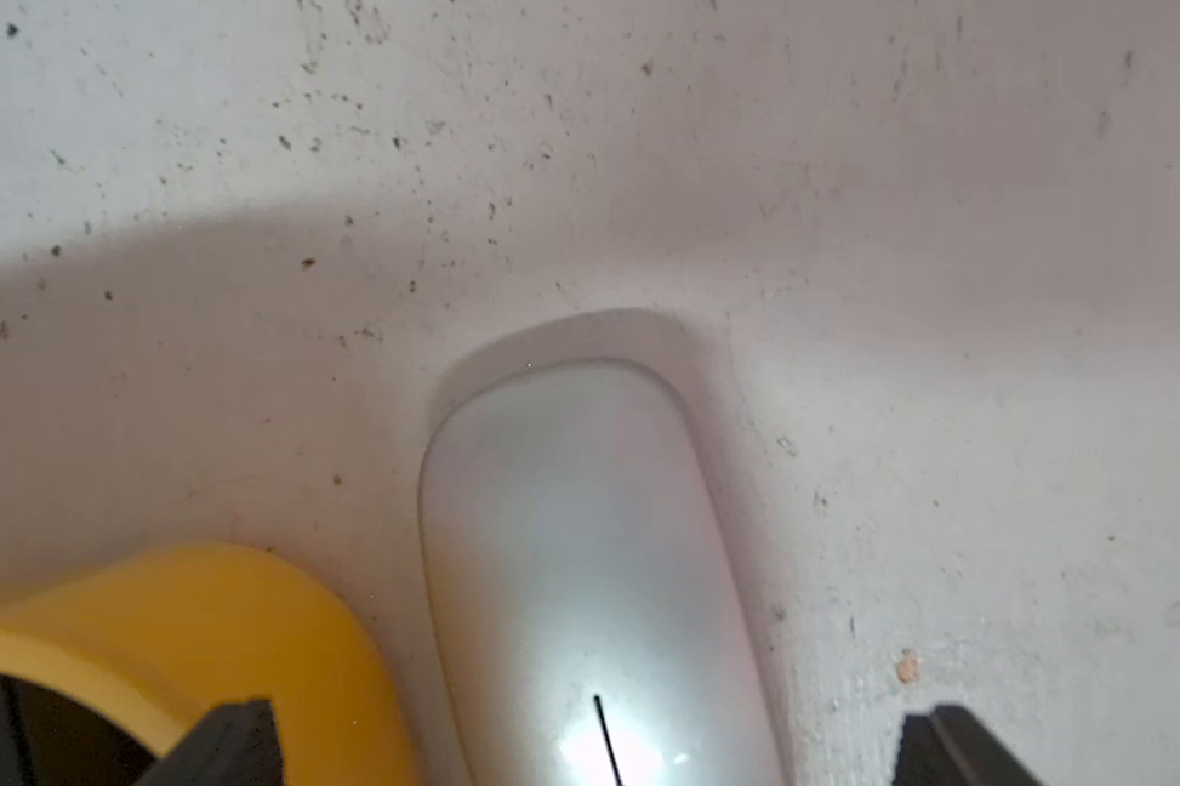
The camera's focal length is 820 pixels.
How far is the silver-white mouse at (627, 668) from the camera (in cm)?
15.2
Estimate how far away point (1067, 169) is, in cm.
15.4
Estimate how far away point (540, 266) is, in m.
0.17
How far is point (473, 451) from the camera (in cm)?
15.5
